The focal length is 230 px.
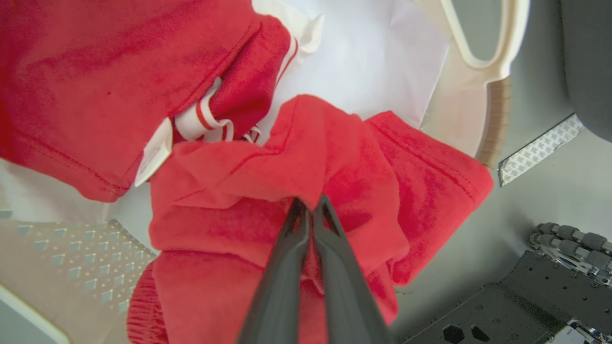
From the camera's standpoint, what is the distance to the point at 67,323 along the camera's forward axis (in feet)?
0.419

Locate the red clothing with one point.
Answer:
(334, 144)

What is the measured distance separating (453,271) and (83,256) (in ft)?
1.651

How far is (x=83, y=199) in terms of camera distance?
0.541 feet

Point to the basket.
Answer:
(456, 119)

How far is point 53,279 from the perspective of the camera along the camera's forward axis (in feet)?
0.445

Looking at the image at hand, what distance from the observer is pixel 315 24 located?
0.171m

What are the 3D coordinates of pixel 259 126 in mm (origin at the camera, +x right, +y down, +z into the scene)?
(-36, -43, 179)

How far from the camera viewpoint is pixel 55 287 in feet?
0.441

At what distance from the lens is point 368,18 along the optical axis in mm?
167

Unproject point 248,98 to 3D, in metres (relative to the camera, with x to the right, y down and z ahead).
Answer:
(-0.036, -0.053, 0.146)

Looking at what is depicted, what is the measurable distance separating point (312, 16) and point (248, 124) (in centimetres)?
9.8

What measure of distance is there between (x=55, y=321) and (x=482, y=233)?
545 millimetres

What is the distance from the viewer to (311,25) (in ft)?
0.565

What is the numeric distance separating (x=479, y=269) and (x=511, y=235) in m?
0.090

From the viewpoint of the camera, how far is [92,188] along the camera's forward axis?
15.6 centimetres
